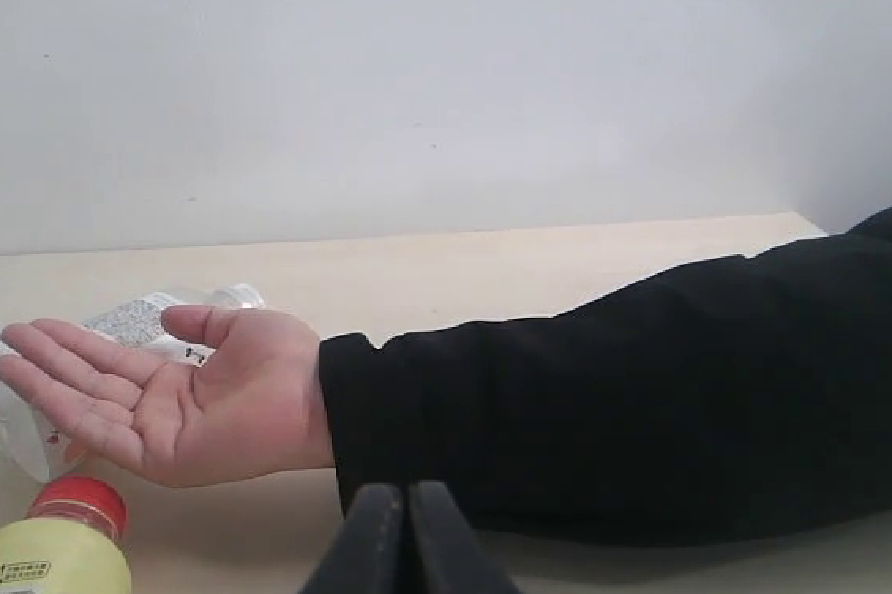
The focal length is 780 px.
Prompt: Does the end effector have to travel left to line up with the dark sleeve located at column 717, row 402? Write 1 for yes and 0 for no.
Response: 0

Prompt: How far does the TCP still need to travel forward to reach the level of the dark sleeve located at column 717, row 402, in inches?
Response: 6.5 in

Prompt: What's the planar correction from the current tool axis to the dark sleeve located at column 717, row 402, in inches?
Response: 4.8 in right, 2.2 in down

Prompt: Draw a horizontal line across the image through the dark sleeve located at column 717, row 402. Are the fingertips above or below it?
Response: below

